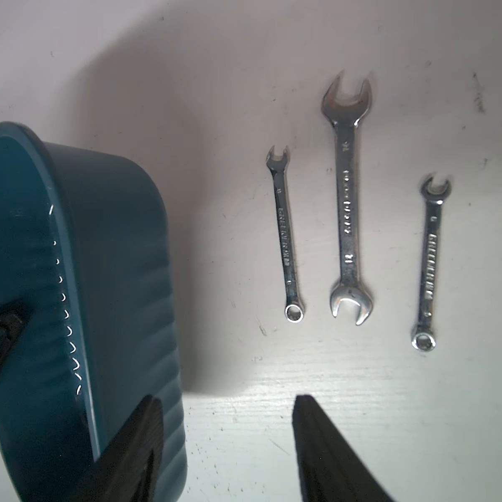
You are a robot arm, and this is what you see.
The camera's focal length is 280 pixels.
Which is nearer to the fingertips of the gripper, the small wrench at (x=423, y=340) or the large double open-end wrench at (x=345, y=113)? the small wrench
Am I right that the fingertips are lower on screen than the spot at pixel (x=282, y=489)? no
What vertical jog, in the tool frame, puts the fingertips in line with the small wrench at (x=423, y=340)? down: 1.5 inches
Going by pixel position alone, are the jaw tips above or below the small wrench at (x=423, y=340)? below
